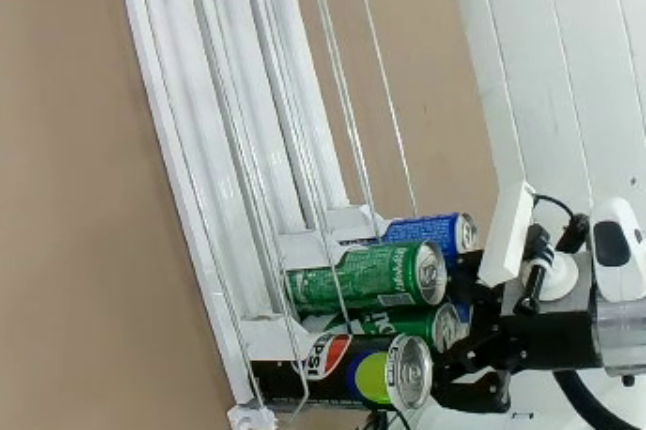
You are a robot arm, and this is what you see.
As the crow flies, the rack located at [218, 8] to the green can located at [402, 275] is 27 cm.
The length of the green can located at [402, 275] is about 13 cm.
The width across the green can located at [402, 275] works out to 5 cm.
